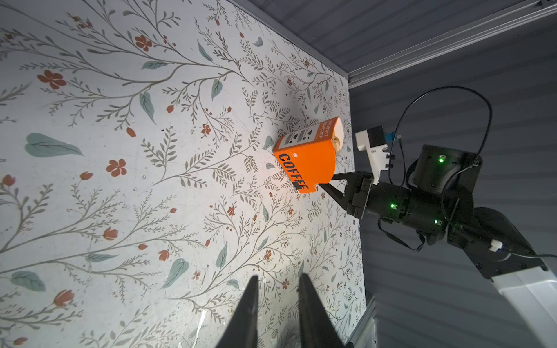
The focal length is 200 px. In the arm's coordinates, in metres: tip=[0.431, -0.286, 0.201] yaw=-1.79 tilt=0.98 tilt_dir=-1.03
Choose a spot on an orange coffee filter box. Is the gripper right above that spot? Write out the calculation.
Orange coffee filter box: at (304, 150)
Going straight down, the gripper lands at: (155, 241)
Gap right in the picture ≈ 0.185 m
Gap up in the picture ≈ 0.119 m
Picture right, in the arm's axes = (cos(yaw), sin(yaw)) = (cos(-1.79), sin(-1.79)) = (-0.217, -0.976)
Picture up, in the arm's axes = (-sin(yaw), cos(yaw)) = (0.976, -0.217)
Move = gap right × picture right + gap up × picture up = 0.185 × (-0.217, -0.976) + 0.119 × (0.976, -0.217) = (0.076, -0.206) m
Goal = tip + move = (0.431, -0.286) + (0.076, -0.206) = (0.507, -0.492) m
Distance to move = √(0.076² + (-0.206)²) = 0.220 m
Lined up (within 0.02 m)? 0.220 ≥ 0.02, so no
